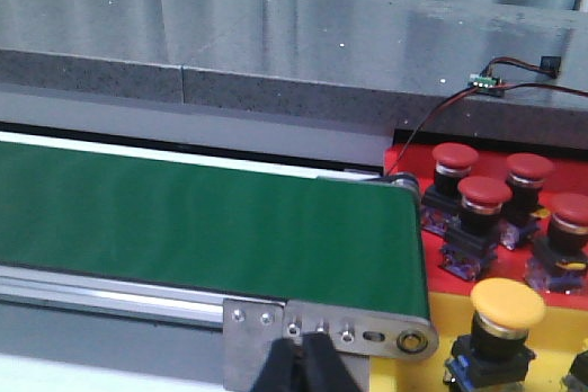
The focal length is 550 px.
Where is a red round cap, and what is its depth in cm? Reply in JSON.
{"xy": [581, 210], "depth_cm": 38.1}
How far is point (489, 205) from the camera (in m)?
0.397
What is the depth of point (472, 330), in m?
0.306
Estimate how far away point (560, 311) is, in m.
0.361
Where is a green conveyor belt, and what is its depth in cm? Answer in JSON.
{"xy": [76, 212], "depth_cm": 36.1}
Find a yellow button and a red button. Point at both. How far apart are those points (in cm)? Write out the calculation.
Yellow button: pixel (506, 302), depth ≈ 29.0 cm
Red button: pixel (453, 156), depth ≈ 44.9 cm
Offset in the image plane ≈ 9.9 cm
Depth offset = 44.9 - 29.0 = 15.9 cm
Straight-line distance = √(offset in the image plane² + depth offset²) = √(9.9² + 15.9²) = 18.7 cm
